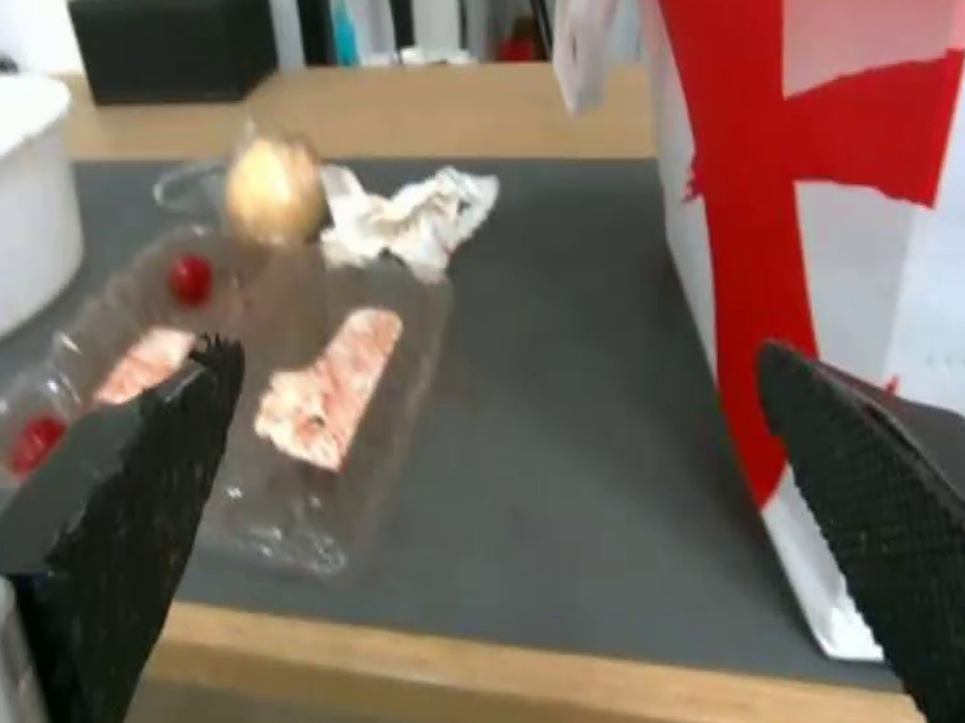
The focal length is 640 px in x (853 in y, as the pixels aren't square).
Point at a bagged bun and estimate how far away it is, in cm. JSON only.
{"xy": [273, 192], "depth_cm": 48.2}
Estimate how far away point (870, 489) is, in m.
0.095
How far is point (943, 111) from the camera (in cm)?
16.8
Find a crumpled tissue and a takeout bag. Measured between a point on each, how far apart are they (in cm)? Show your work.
Crumpled tissue: at (403, 213), depth ≈ 47.8 cm
Takeout bag: at (874, 154), depth ≈ 18.2 cm
Difference in the image plane ≈ 16.5 cm
Depth difference = 47.8 − 18.2 = 29.6 cm
Distance = √(difference in the image plane² + depth difference²) = √(16.5² + 29.6²) = 33.9 cm
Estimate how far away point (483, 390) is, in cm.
36.2
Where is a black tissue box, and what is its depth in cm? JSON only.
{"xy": [171, 34], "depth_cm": 76.3}
